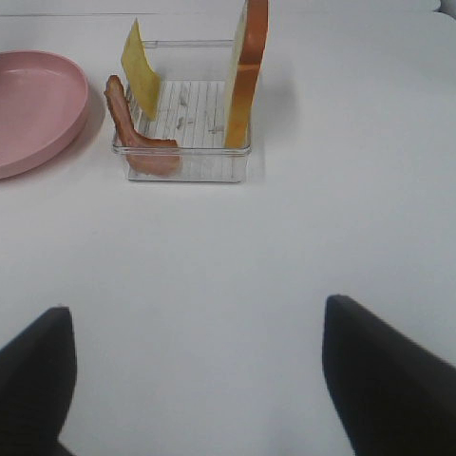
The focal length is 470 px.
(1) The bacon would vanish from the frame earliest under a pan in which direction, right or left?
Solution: right
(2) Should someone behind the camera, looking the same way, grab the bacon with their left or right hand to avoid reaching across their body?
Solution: left
